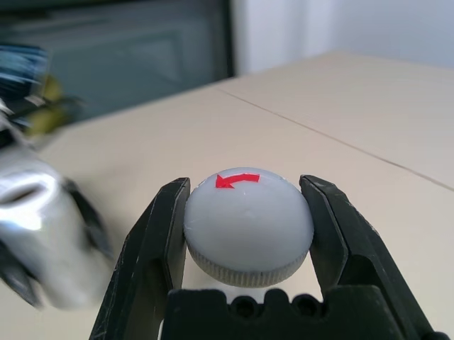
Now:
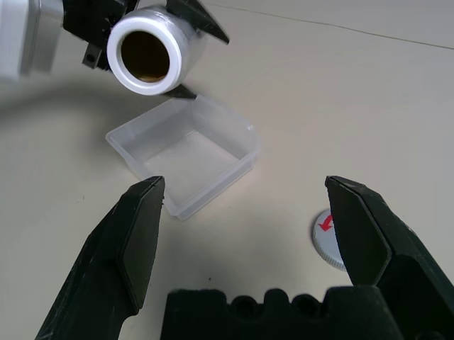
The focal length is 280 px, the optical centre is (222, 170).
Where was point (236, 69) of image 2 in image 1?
hidden
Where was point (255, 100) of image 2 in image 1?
hidden
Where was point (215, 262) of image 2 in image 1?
out of view
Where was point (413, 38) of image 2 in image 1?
out of view
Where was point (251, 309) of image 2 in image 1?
on the gripper
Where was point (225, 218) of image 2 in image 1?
out of view
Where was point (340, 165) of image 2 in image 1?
out of view
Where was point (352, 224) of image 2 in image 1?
on the gripper
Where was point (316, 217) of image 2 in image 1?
out of view
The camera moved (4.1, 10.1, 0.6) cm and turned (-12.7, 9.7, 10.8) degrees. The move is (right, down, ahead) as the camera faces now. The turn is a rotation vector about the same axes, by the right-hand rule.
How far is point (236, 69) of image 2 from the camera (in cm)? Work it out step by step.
Same point in image 1: hidden, so can't triangulate
Estimated depth ~ 37.0 cm
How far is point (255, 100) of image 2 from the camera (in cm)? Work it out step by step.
Same point in image 1: hidden, so can't triangulate
Estimated depth ~ 31.9 cm
